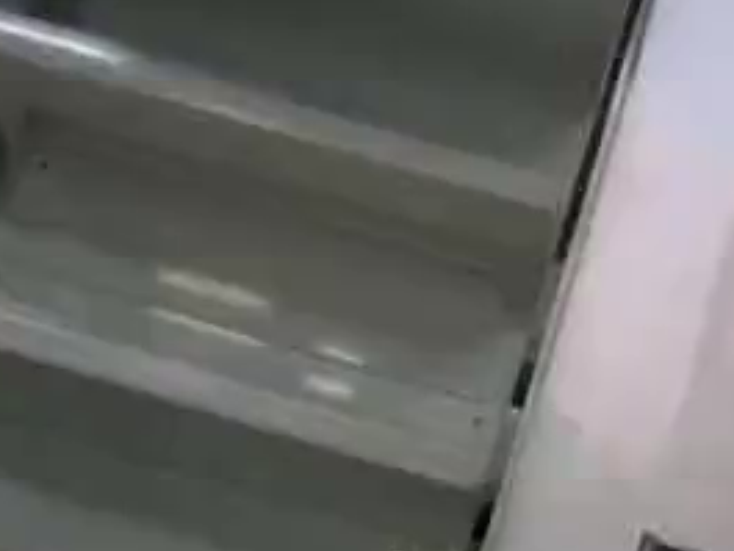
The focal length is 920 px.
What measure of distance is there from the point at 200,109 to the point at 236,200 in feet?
1.104

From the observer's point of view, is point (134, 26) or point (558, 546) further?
point (134, 26)

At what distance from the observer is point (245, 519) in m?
1.421

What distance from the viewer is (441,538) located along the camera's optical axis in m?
1.361

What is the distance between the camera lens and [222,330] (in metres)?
1.516

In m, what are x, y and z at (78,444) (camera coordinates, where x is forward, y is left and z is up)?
(1.492, 0.427, -0.261)

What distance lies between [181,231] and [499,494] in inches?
32.56

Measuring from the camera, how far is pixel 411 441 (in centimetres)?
103.7

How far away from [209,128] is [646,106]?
2.613 feet

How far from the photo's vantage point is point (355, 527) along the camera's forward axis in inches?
54.66

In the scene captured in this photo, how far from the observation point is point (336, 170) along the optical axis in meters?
1.285

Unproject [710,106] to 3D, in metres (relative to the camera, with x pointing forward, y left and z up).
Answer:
(1.648, -0.629, 0.316)

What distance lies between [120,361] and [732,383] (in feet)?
3.314

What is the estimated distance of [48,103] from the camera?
1.480m

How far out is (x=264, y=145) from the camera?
4.236 ft

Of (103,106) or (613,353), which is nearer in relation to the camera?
(103,106)

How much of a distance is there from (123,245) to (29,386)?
0.846ft

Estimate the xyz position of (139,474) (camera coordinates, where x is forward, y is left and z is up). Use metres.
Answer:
(1.465, 0.336, -0.305)

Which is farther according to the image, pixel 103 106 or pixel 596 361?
pixel 596 361

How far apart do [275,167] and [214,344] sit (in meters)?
0.308

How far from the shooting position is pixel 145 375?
3.659 ft
